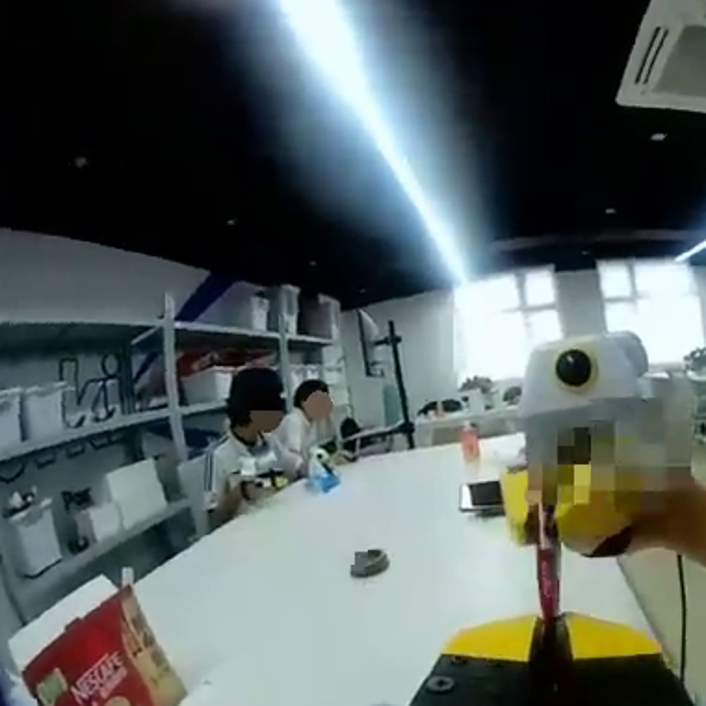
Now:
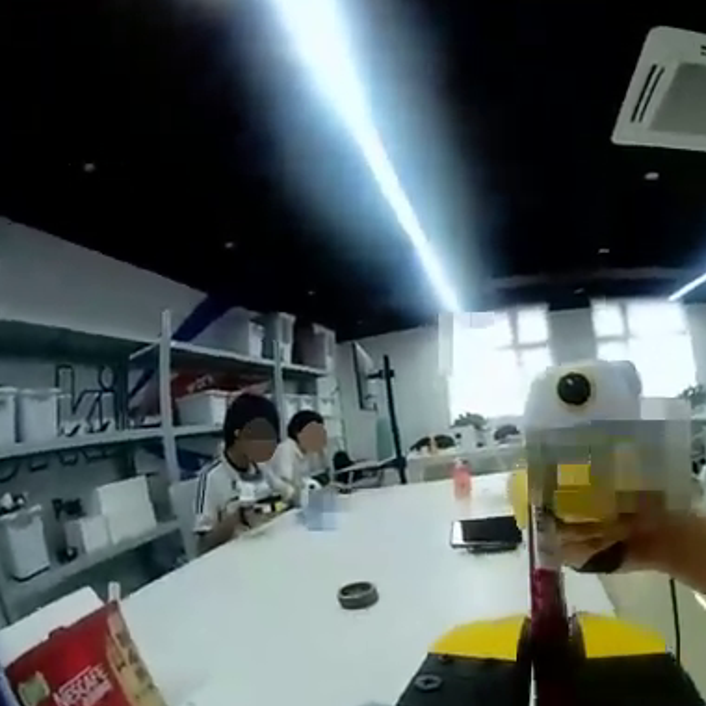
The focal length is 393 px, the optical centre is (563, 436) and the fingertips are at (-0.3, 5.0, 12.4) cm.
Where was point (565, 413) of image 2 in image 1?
[564, 394]
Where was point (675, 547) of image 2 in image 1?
[679, 524]
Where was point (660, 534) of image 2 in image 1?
[663, 512]
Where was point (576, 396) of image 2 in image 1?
[576, 376]
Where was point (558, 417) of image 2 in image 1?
[557, 398]
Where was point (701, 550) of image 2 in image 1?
[705, 526]
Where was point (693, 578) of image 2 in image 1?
[698, 554]
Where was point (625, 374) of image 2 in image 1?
[628, 348]
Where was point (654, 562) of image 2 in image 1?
[660, 540]
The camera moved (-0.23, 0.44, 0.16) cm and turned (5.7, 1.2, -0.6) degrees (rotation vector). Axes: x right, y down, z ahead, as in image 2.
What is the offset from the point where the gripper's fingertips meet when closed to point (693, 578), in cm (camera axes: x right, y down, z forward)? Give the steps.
Match in image 1: (698, 554)
Lens distortion: too large to triangulate
Estimated depth ≈ 29.6 cm
Right of the camera ≈ 10.7 cm
Down from the camera ≈ 11.8 cm
Offset = (right, down, depth) − fingertips = (10.7, 11.8, 29.6) − (-0.3, 5.0, 12.4) = (11.0, 6.8, 17.2) cm
Between the fingers? no
